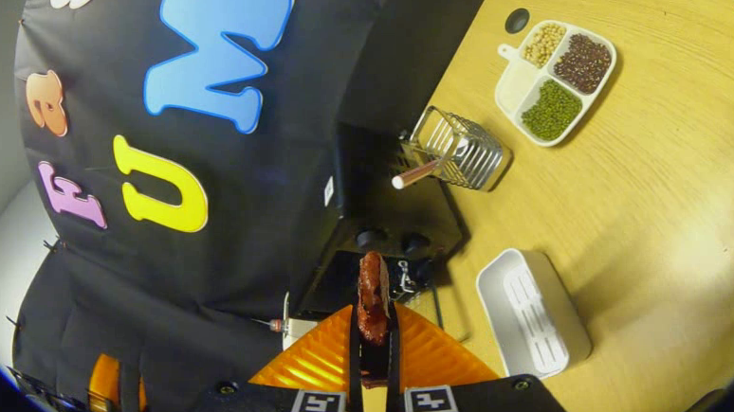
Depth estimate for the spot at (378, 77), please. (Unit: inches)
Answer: 21.6 inches
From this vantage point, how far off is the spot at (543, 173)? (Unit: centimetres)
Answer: 30.5 centimetres
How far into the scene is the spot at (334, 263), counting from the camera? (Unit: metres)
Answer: 0.424 metres
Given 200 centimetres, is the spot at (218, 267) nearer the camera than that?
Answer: Yes
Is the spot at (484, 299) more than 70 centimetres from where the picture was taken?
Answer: No
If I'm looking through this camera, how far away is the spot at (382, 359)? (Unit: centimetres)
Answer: 10.5 centimetres
